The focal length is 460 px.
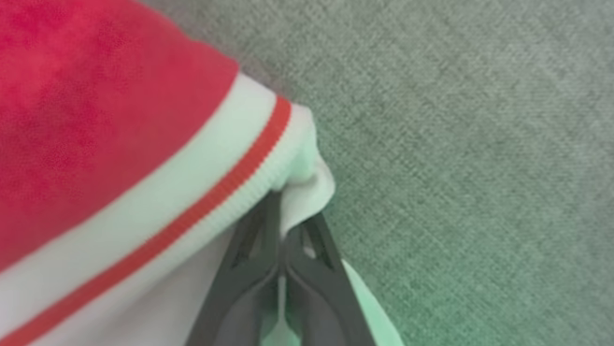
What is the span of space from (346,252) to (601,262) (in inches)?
2.71

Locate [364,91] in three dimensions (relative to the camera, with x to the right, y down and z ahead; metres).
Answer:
(0.012, -0.017, 0.099)

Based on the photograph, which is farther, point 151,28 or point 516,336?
point 516,336

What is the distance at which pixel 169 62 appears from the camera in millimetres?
77

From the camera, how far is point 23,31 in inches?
2.67

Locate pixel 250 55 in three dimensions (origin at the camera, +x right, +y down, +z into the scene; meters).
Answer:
(-0.011, -0.024, 0.091)

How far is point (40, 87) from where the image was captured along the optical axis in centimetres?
7.0

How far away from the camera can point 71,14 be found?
6.9cm

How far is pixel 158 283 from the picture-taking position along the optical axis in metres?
0.08

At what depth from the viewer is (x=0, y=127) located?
7.1cm

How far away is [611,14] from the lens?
115 mm

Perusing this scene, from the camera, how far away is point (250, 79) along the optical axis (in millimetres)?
84

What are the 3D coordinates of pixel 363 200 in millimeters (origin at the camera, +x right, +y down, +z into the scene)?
(12, 6, 102)

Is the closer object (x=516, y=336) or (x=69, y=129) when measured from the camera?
(x=69, y=129)

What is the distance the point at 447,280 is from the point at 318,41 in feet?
0.20

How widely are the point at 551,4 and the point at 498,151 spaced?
0.04 metres

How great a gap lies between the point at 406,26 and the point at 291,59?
0.03 metres

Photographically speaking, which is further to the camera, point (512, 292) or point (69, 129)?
point (512, 292)

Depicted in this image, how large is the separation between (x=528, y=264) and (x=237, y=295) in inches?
3.10

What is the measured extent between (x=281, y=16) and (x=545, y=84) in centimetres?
6.6

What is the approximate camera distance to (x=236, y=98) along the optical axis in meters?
0.08
